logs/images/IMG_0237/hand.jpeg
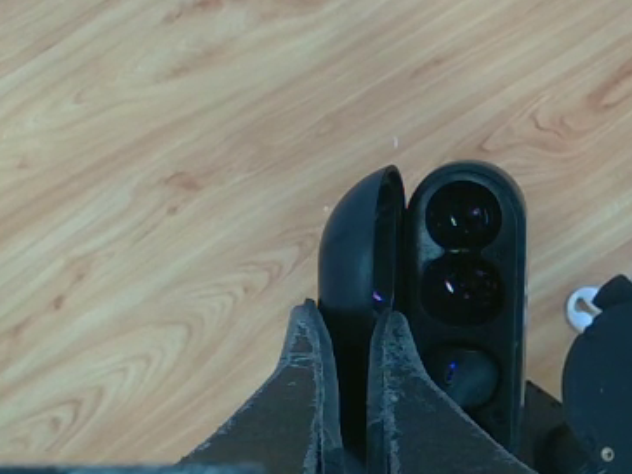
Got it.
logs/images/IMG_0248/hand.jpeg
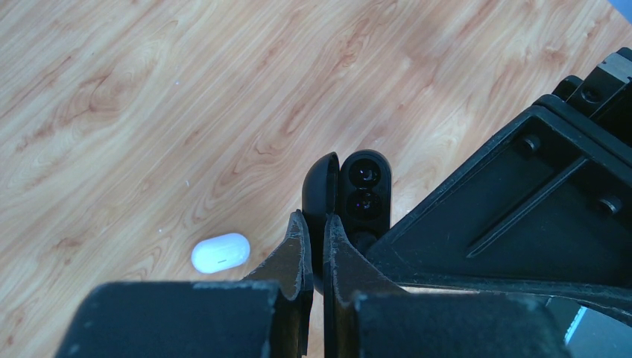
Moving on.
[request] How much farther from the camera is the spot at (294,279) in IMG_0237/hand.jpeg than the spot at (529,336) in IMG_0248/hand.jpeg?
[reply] 46.4 centimeters.
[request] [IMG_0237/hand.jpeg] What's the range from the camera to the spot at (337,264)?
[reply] 13.3 centimeters.
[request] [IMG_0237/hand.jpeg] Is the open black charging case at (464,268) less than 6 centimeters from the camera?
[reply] Nope.
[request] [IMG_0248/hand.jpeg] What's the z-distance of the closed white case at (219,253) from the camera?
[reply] 37.5 centimeters.
